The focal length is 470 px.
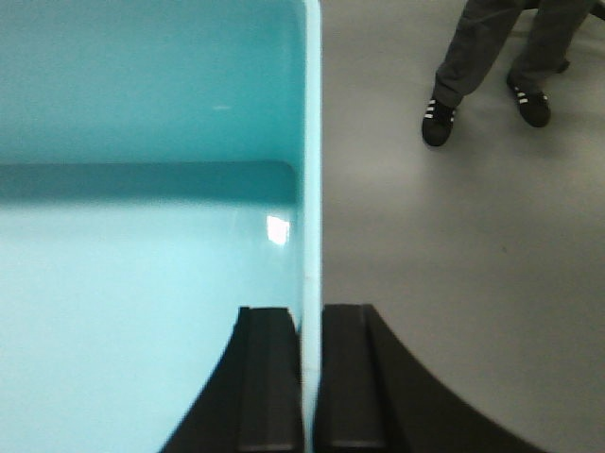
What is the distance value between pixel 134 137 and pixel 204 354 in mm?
119

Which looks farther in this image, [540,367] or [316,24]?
[540,367]

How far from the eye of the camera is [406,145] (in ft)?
5.096

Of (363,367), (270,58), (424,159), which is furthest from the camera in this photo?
(424,159)

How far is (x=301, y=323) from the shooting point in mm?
109

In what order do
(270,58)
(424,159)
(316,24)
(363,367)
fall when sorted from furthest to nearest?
(424,159) > (270,58) > (316,24) > (363,367)

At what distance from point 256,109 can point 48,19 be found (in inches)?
3.74

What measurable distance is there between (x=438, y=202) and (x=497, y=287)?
0.301 metres

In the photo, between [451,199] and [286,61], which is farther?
[451,199]

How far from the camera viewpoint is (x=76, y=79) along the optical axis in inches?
8.52

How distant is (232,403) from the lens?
0.268ft

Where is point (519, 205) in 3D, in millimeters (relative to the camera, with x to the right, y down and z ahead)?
(646, -23, 1410)

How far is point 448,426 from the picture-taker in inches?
2.77

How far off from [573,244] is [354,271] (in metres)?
0.719

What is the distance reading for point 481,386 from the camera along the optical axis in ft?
3.774

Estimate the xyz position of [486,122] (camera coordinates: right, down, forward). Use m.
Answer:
(0.617, -0.308, 1.589)

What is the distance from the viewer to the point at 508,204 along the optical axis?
4.640 ft

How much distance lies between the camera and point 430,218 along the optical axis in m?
1.392

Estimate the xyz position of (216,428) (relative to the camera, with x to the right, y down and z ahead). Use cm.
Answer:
(-1.4, 3.4, 7.5)

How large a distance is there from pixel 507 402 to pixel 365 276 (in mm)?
486

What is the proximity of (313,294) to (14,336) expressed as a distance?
196mm

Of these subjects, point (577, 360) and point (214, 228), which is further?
point (577, 360)

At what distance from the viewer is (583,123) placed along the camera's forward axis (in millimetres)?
1568
